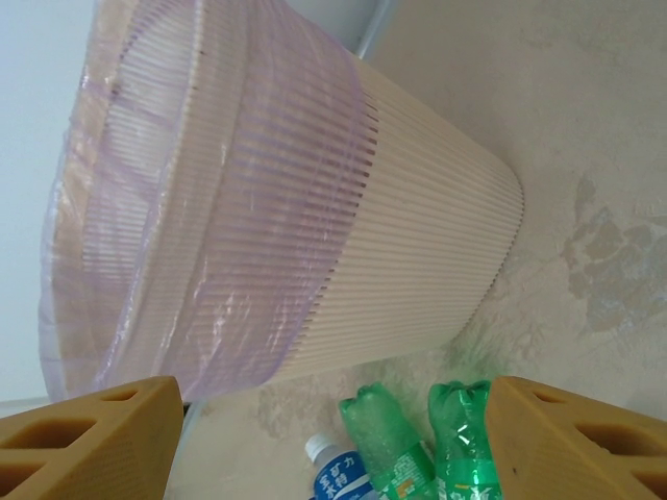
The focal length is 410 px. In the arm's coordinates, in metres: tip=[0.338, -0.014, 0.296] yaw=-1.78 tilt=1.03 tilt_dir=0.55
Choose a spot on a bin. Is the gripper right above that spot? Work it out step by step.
Bin: pixel (396, 219)
Spot straight below the gripper: (654, 353)
Offset right in the picture: about -0.075 m
Offset up in the picture: about 0.078 m
Picture right, in the arm's axes = (cos(yaw), sin(yaw)) = (cos(-1.78), sin(-1.78)) = (-0.208, -0.978)
Picture up, in the arm's axes = (-sin(yaw), cos(yaw)) = (0.978, -0.208)
Move = offset right * picture right + offset up * picture up = -0.075 * (-0.208, -0.978) + 0.078 * (0.978, -0.208) = (0.092, 0.057) m
Target = tip + move = (0.338, -0.014) + (0.092, 0.057) = (0.430, 0.043) m
Length of the move = sqrt(0.092^2 + 0.057^2) = 0.108 m
Lined up (within 0.02 m)? 0.108 >= 0.02, so no
